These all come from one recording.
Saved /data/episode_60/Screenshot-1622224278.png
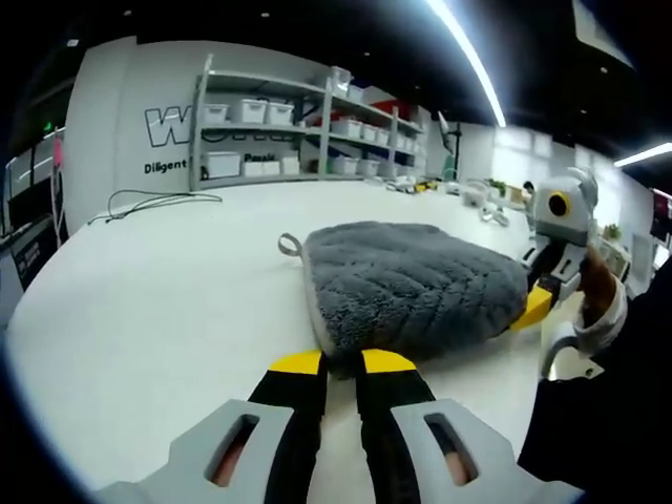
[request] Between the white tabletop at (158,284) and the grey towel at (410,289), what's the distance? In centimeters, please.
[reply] 26.5 centimeters.
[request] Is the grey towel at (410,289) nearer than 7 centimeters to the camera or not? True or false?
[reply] False.
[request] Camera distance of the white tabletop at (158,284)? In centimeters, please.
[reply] 19.7 centimeters.
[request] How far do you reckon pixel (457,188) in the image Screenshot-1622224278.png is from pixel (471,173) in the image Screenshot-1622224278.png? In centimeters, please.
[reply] 474.0 centimeters.
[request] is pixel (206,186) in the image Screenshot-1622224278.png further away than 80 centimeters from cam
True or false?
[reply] True.
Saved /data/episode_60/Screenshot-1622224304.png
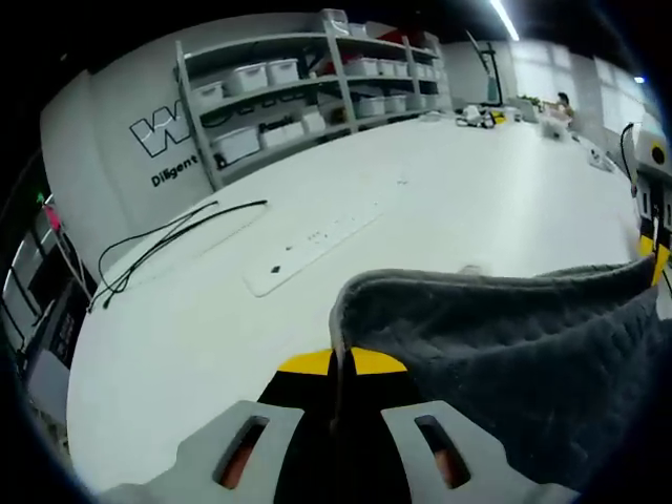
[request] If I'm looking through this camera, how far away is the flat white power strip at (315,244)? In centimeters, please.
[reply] 24.1 centimeters.
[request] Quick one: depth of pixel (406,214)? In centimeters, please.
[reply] 24.6 centimeters.
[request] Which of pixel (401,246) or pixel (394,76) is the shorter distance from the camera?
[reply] Pixel (401,246).
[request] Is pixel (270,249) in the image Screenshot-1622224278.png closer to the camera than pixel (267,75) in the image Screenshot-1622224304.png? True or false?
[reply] True.
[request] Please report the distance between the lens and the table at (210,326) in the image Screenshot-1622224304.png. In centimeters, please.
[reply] 17.2 centimeters.
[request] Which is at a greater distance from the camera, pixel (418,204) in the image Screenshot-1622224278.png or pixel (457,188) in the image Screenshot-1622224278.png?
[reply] Pixel (457,188) in the image Screenshot-1622224278.png.
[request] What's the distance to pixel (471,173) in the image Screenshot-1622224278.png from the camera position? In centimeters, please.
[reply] 498.0 centimeters.
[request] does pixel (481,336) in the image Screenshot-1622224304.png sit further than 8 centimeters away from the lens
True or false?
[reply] True.
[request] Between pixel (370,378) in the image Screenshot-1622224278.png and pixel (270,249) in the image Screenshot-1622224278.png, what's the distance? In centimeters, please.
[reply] 27.3 centimeters.
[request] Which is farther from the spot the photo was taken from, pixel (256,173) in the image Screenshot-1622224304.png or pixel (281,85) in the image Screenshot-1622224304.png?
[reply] Pixel (281,85) in the image Screenshot-1622224304.png.
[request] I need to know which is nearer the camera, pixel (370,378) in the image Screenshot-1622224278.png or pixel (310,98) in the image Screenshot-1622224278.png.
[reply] Pixel (370,378) in the image Screenshot-1622224278.png.
